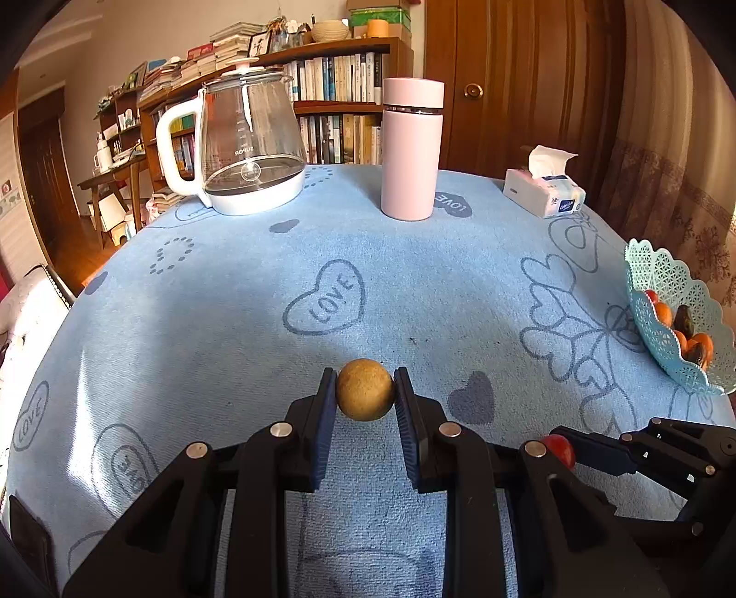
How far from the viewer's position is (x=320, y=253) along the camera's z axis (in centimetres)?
25.4

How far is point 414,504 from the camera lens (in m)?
0.110

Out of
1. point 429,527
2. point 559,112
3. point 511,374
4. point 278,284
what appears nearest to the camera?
point 429,527

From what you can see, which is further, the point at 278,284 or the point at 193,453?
the point at 278,284

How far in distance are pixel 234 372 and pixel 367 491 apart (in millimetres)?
107

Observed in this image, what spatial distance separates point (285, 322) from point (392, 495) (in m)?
0.133

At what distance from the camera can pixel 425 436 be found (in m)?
0.076

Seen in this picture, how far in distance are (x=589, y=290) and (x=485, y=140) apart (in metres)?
0.975

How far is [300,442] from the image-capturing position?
77mm

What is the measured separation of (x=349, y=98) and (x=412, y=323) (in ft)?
3.350

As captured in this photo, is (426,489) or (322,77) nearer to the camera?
(426,489)

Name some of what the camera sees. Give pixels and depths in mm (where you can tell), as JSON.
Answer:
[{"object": "red fruit", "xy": [560, 449], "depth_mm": 107}, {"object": "glass kettle", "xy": [249, 147]}, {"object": "round tan-brown fruit", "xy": [365, 389], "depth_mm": 108}, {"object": "tissue box", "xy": [545, 196], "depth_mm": 322}, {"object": "pink tumbler", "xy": [412, 152], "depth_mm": 260}]

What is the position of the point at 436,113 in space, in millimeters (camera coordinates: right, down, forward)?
(72, -193, 236)

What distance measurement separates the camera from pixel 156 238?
0.898ft

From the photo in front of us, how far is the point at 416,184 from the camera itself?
28.7 cm

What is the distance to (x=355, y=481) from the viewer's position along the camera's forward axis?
11.9 centimetres

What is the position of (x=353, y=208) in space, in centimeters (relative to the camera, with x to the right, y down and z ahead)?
(-1.4, -11.4, 32.8)

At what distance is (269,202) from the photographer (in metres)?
0.322
